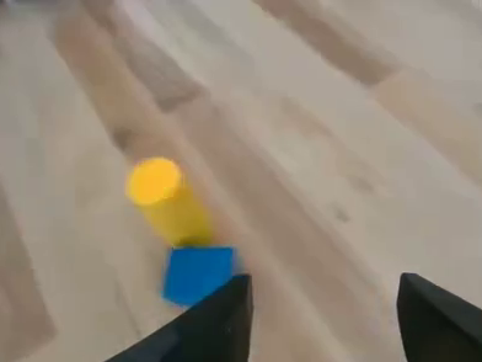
How far back from the lens is the blue block at <201, 266>? No need to be exact. Reply in plain English. Measured from the camera, the blue block at <201, 266> is 23 centimeters away.
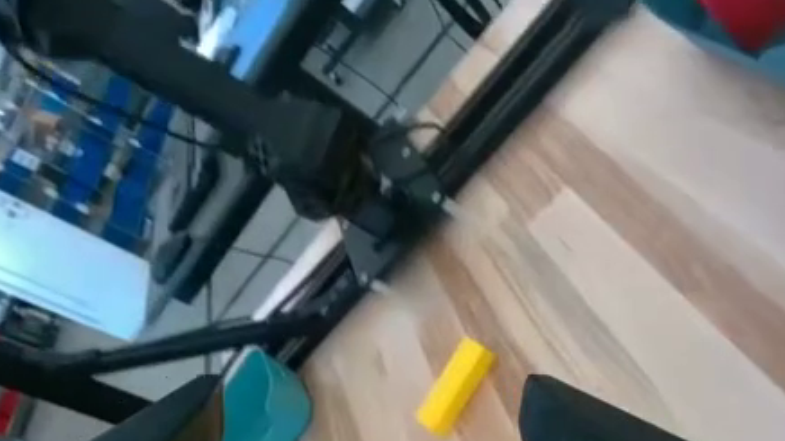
How far back from the lens is the small red block at <749, 8>? No need to be exact. Reply in plain English. Measured from the camera, the small red block at <749, 8> is 34 centimeters away.
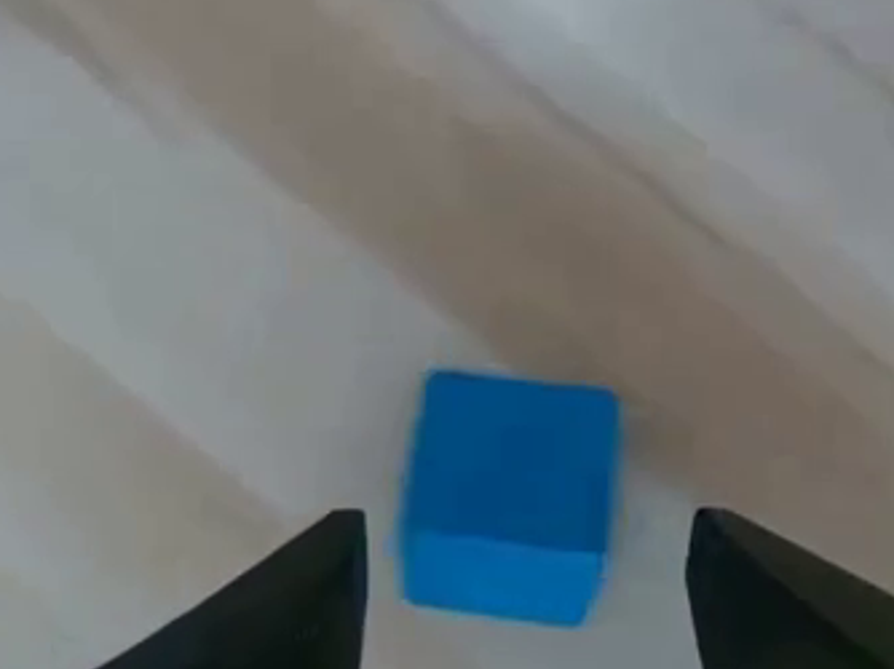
How far back from the lens is the blue block? No need to be exact. Reply in plain English. Measured from the camera, the blue block is 13 centimeters away.
